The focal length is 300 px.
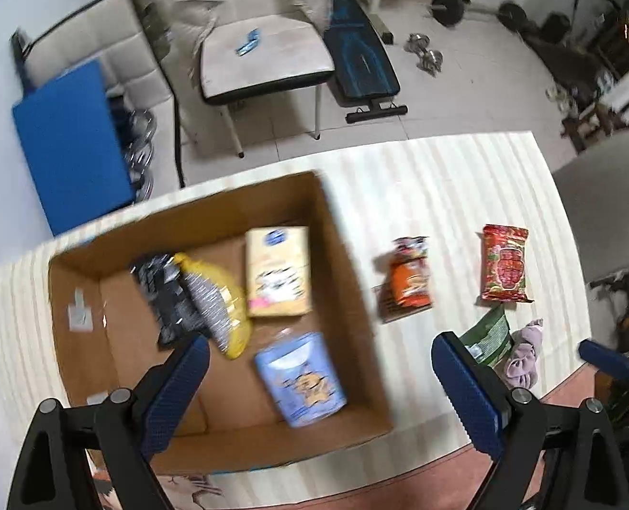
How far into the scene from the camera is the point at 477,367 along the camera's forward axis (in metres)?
0.08

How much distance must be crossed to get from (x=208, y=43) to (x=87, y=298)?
901 mm

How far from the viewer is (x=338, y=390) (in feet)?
0.95

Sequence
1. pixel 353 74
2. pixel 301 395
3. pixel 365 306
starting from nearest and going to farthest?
1. pixel 365 306
2. pixel 301 395
3. pixel 353 74

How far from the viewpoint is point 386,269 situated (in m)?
0.36

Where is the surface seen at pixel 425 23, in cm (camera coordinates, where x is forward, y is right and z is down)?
(135.8, 71.1, -150.1)

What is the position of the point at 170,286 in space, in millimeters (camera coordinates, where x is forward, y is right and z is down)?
(311, -168, 37)

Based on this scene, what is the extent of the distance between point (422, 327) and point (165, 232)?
323 millimetres

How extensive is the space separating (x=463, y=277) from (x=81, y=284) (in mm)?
504

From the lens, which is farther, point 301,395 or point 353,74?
point 353,74

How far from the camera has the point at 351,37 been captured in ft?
3.56

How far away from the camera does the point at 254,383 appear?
1.042 feet

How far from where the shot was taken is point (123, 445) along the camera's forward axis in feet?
0.16

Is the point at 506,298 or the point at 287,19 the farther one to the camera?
the point at 287,19

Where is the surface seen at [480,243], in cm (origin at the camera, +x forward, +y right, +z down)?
(37.3, 23.8, -1.6)

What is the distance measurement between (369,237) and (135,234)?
0.900 ft

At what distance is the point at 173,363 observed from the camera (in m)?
0.09

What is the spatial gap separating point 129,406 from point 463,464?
46.0cm

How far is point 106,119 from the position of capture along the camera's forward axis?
21.09 inches

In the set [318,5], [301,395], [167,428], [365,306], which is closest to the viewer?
[167,428]

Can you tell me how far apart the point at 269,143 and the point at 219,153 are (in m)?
0.21

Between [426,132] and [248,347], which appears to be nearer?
[248,347]

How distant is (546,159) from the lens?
3.994 feet
